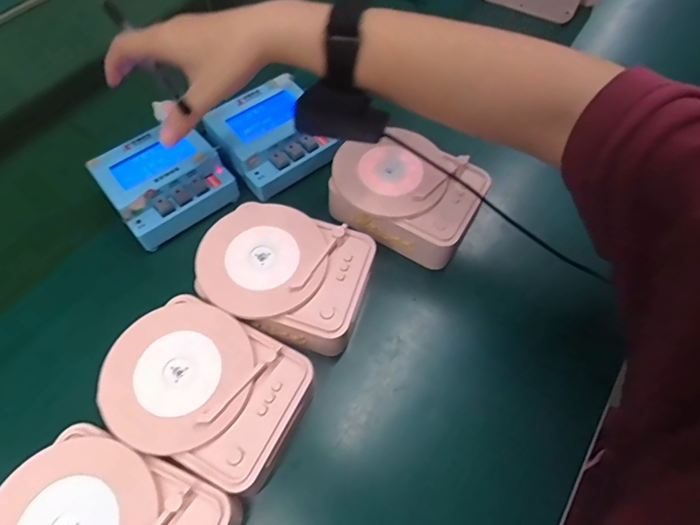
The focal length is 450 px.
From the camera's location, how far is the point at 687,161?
0.765 feet

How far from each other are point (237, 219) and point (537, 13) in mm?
507

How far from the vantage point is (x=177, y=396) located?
0.30m

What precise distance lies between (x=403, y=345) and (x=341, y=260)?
0.09 metres

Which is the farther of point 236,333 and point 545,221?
point 545,221

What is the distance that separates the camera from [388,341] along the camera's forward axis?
1.234 ft

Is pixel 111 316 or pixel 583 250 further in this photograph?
pixel 111 316

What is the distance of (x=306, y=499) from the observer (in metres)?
0.32

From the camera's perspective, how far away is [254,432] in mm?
297

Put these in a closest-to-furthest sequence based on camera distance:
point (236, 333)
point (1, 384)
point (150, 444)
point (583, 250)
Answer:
point (150, 444) < point (236, 333) < point (583, 250) < point (1, 384)

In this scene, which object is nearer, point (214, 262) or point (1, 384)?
point (214, 262)

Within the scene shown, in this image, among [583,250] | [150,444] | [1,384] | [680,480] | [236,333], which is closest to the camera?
[680,480]

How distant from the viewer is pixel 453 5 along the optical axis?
4.331 ft

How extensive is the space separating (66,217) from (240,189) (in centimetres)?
29.1

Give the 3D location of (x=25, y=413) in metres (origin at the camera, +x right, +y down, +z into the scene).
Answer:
(-0.302, 0.140, 0.414)

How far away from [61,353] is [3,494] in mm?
192

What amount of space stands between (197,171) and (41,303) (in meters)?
0.20

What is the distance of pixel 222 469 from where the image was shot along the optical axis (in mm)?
285

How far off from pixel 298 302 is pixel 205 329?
0.230 ft

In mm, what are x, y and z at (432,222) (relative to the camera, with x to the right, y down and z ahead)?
(69, -34, 377)

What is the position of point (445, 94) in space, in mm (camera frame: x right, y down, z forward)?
(66, -117, 311)

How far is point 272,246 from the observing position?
36.0 cm

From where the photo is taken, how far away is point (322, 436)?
0.34 meters
